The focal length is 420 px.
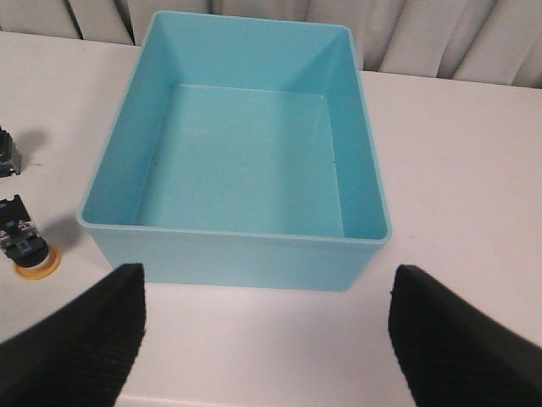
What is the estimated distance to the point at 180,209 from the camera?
1.445ft

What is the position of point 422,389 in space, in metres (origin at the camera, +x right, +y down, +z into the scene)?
(0.036, 0.046, 0.098)

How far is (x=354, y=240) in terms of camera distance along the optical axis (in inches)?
12.52

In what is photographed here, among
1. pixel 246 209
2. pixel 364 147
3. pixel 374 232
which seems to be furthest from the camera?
pixel 246 209

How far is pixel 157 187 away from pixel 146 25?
26.9 cm

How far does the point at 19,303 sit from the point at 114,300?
335 millimetres

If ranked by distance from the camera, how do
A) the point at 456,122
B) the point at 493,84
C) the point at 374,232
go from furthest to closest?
the point at 493,84
the point at 456,122
the point at 374,232

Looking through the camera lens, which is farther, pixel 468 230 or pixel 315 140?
pixel 315 140

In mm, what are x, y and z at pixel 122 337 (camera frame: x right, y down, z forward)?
(-34, 34, 99)

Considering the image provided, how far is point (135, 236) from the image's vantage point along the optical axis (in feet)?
1.036

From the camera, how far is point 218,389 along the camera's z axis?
13.43 inches

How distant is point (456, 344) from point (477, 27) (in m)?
0.610

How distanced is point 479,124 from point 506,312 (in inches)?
10.69

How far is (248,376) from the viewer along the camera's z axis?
1.145 ft

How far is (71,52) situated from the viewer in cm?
58.9

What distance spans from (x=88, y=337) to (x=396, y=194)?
0.441m

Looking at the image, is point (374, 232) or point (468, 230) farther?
point (468, 230)

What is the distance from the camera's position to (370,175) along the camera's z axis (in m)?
0.378

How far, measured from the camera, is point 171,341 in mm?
361

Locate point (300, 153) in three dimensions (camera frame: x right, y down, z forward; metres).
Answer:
(0.039, -0.050, 0.511)

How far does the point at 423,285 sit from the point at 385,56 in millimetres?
573

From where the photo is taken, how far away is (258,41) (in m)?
0.518

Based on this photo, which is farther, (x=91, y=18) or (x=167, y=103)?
(x=91, y=18)
